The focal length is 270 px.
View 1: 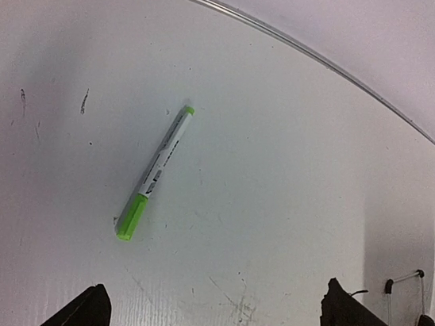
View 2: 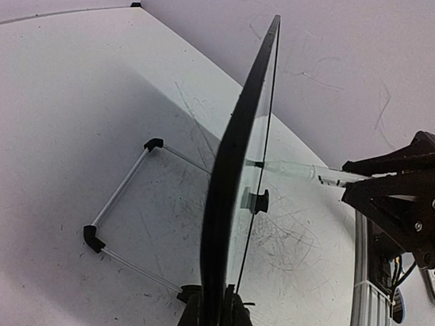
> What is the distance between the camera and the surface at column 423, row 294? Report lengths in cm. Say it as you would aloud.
Fifty centimetres
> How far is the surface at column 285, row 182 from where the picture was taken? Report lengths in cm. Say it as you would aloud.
Forty-five centimetres
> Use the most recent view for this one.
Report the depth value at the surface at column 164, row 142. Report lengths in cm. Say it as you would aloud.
Thirty-four centimetres
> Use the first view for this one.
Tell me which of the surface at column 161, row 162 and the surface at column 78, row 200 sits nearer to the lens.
The surface at column 78, row 200
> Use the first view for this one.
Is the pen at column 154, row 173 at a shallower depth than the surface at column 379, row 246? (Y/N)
Y
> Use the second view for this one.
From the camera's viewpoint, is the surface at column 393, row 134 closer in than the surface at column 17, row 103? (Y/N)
N
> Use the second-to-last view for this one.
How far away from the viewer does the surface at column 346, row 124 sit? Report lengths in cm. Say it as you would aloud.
Thirty-nine centimetres
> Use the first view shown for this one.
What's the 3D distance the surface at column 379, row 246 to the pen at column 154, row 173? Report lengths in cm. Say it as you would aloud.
Thirty-six centimetres
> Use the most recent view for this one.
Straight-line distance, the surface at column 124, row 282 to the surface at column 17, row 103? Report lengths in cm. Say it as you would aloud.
Twenty-three centimetres
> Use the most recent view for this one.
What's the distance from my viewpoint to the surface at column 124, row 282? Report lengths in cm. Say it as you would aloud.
Twenty-one centimetres
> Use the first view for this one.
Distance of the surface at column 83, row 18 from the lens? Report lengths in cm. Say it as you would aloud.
Twenty-five centimetres
